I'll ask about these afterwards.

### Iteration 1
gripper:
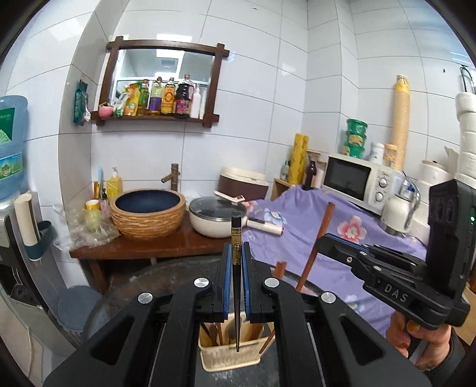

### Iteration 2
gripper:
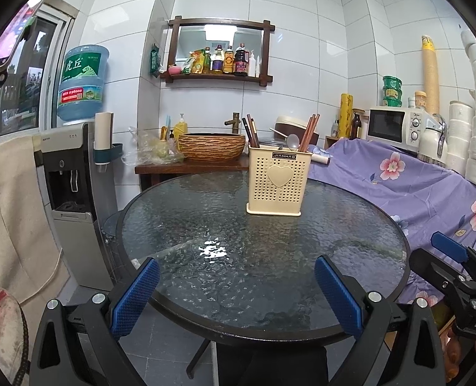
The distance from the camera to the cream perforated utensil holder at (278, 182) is 16.8 in.
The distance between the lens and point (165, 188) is 23.7 in.
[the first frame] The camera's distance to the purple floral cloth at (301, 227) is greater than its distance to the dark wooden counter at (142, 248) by 9.4 in.
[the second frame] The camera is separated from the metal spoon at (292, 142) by 17.9 in.
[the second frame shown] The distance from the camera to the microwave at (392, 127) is 32.0 in.
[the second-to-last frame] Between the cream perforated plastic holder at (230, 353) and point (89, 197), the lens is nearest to the cream perforated plastic holder at (230, 353).
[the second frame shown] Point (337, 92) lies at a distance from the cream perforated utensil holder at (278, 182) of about 55.3 in.
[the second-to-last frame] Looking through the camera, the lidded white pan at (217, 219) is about 30.8 in away.
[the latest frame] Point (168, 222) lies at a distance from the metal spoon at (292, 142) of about 13.7 in.
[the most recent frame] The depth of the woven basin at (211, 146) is 36.8 in.
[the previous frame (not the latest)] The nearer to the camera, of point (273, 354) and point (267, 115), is point (273, 354).
